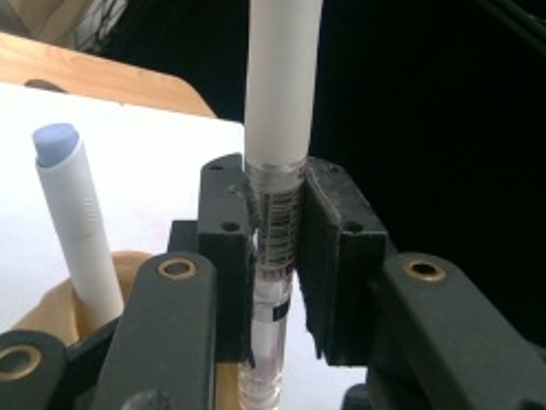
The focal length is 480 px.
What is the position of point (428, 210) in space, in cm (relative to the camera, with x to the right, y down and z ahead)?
(35.0, 1.2, 113.6)

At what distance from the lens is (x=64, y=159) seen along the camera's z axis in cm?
11.0

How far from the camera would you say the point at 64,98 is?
34.9cm

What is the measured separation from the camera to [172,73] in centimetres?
142.6

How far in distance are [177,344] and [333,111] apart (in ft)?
3.939

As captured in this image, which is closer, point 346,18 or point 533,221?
point 533,221

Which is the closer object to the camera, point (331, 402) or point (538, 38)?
point (331, 402)

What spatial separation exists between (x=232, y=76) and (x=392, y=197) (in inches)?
21.76

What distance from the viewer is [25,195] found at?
0.255 m

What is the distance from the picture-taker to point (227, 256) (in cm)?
8.0

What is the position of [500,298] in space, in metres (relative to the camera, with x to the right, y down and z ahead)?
(0.481, 0.199, 1.081)

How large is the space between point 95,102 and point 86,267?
0.934 ft

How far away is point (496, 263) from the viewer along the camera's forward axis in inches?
42.56

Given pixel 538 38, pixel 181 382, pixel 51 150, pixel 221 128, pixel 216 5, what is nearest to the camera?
pixel 181 382

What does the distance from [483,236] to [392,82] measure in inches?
15.68

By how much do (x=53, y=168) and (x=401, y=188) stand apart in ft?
3.634

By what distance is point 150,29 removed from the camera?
4.579 feet

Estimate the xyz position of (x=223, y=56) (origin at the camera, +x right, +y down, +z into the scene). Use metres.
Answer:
(-0.143, -0.423, 1.343)

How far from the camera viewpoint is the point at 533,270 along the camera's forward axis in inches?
41.39

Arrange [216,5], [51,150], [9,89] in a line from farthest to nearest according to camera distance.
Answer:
[216,5], [9,89], [51,150]

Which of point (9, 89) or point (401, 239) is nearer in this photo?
point (9, 89)

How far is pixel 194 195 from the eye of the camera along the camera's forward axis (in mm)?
385

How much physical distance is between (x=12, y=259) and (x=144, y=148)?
0.578ft
